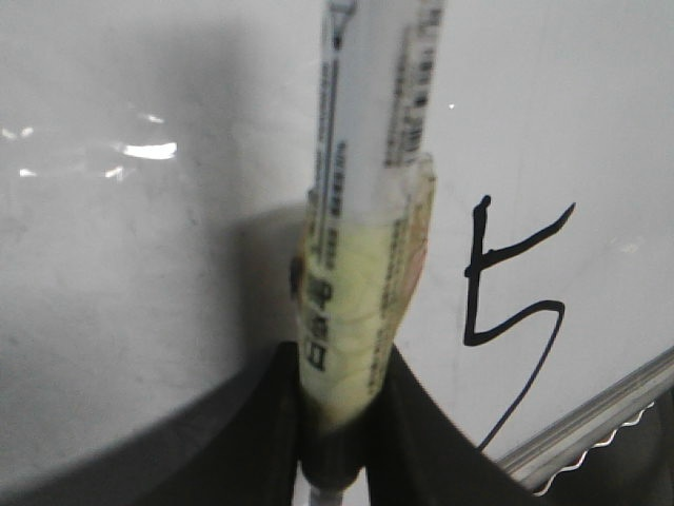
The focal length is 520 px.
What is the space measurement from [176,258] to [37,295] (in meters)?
0.025

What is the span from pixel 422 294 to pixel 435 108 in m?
0.051

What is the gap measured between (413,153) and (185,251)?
2.11 inches

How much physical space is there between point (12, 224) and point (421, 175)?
8.9 cm

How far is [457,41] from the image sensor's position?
0.131 metres

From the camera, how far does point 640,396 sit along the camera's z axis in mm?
237

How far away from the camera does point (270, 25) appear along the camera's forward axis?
10.3 cm

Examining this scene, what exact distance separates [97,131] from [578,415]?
8.18 inches

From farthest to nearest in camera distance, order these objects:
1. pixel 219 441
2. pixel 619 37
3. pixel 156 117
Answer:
1. pixel 619 37
2. pixel 156 117
3. pixel 219 441

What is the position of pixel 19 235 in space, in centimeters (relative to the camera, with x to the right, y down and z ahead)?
(-5.4, 0.1, 8.9)

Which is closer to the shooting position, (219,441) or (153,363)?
(219,441)

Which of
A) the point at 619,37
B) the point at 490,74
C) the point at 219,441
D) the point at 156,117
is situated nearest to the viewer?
the point at 219,441

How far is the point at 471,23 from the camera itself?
0.433ft

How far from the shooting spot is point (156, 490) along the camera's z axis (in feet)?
0.205

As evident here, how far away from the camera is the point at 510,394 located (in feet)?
0.606

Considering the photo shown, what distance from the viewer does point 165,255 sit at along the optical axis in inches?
4.08

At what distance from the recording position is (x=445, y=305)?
0.505 ft

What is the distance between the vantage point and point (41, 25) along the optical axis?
0.083 m

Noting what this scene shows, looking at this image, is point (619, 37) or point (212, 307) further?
point (619, 37)

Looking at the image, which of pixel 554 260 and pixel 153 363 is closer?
pixel 153 363

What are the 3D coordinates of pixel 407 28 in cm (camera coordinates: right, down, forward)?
(0.9, -2.6, 6.6)

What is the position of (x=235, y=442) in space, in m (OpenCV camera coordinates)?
(-0.015, 0.030, 0.074)
